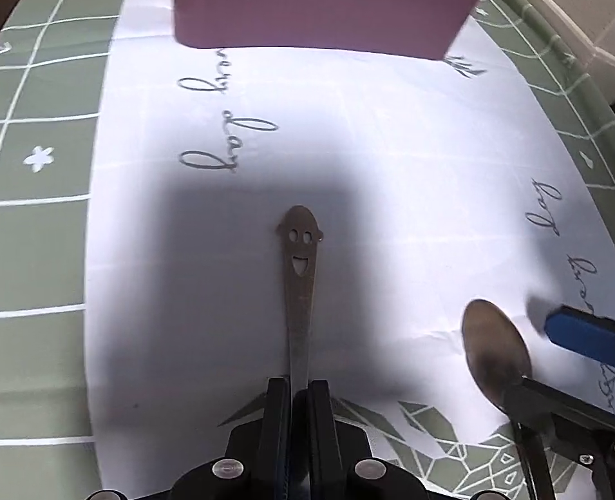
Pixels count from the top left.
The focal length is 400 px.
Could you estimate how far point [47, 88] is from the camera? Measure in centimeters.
Approximately 16 cm

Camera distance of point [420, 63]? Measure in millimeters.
Approximately 234 mm

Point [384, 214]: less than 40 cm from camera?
Yep

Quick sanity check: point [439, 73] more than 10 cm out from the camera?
Yep

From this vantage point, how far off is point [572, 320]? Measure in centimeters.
Approximately 13 cm

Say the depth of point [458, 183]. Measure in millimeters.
Approximately 190 mm

